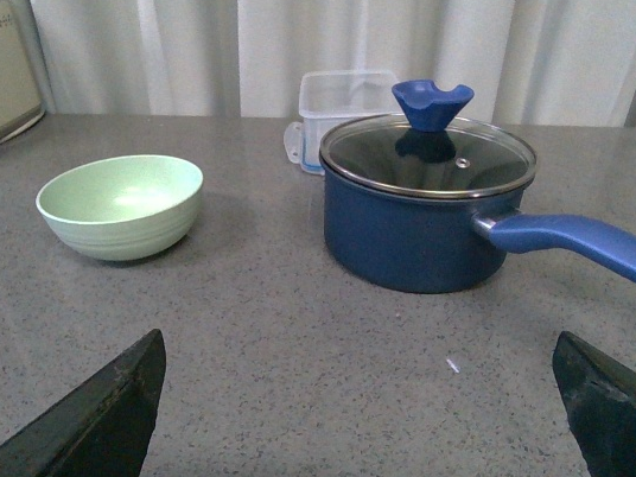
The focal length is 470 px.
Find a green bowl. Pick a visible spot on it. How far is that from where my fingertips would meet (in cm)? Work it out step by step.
Where the fingertips would meet: pixel (348, 343), depth ≈ 10.0 cm
Green bowl: pixel (122, 208), depth ≈ 45.5 cm
Forward = object depth - fingertip depth = 45.5 - 10.0 = 35.5 cm
Right of the fingertips ≈ -19.0 cm
Down from the fingertips ≈ -5.0 cm
Straight-line distance = sqrt(forward^2 + right^2 + down^2) = sqrt(35.5^2 + (-19.0)^2 + (-5.0)^2) = 40.6 cm
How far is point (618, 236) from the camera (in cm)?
25.2
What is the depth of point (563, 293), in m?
0.363
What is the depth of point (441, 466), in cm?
24.0
